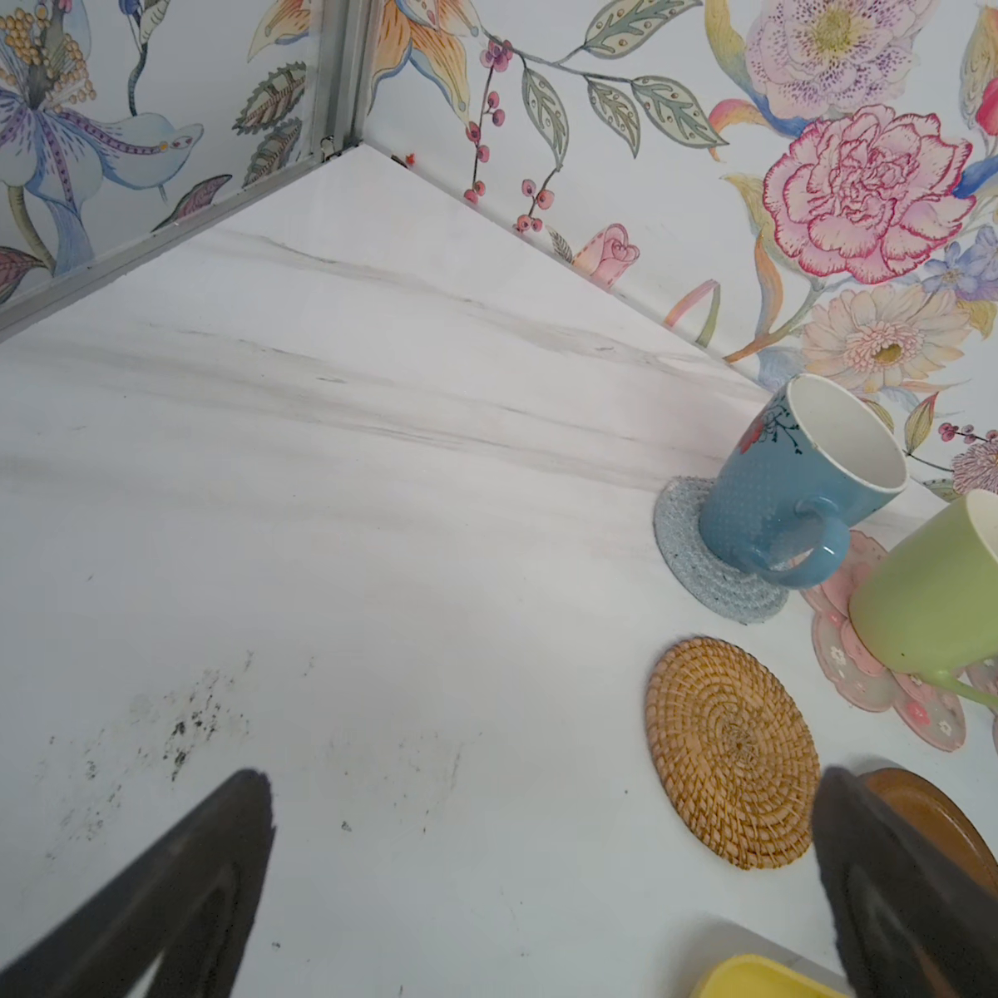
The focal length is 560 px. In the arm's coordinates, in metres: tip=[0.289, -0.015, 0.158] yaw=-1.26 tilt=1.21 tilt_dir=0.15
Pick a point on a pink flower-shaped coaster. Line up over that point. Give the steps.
Pink flower-shaped coaster: pixel (875, 688)
Where the gripper would land: (376, 913)
Gap right in the image ≈ 0.299 m
Gap up in the image ≈ 0.119 m
Image right, in the arm's axes = (cos(yaw), sin(yaw)) = (cos(-1.26), sin(-1.26)) = (0.306, -0.952)
Image up, in the arm's axes = (-sin(yaw), cos(yaw)) = (0.952, 0.306)
Move = gap right × image right + gap up × image up = 0.299 × (0.306, -0.952) + 0.119 × (0.952, 0.306) = (0.205, -0.248) m
Goal = tip + move = (0.289, -0.015) + (0.205, -0.248) = (0.494, -0.263) m
Distance to move = √(0.205² + (-0.248)²) = 0.322 m
Lined up to begin with (within 0.02 m)? 0.322 ≥ 0.02, so no
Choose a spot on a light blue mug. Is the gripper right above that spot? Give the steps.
Light blue mug: pixel (813, 469)
Where the gripper would land: (376, 913)
Gap right in the image ≈ 0.175 m
Gap up in the image ≈ 0.171 m
Image right, in the arm's axes = (cos(yaw), sin(yaw)) = (cos(-1.26), sin(-1.26)) = (0.306, -0.952)
Image up, in the arm's axes = (-sin(yaw), cos(yaw)) = (0.952, 0.306)
Move = gap right × image right + gap up × image up = 0.175 × (0.306, -0.952) + 0.171 × (0.952, 0.306) = (0.216, -0.114) m
Goal = tip + move = (0.289, -0.015) + (0.216, -0.114) = (0.505, -0.129) m
Distance to move = √(0.216² + (-0.114)²) = 0.244 m
Lined up (within 0.02 m)? 0.244 ≥ 0.02, so no
